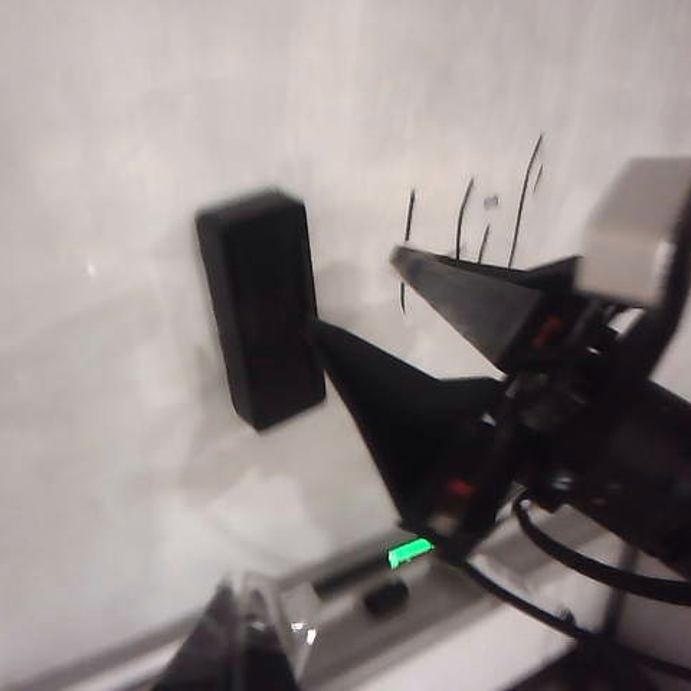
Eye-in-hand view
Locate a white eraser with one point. I don't see any white eraser in this image.
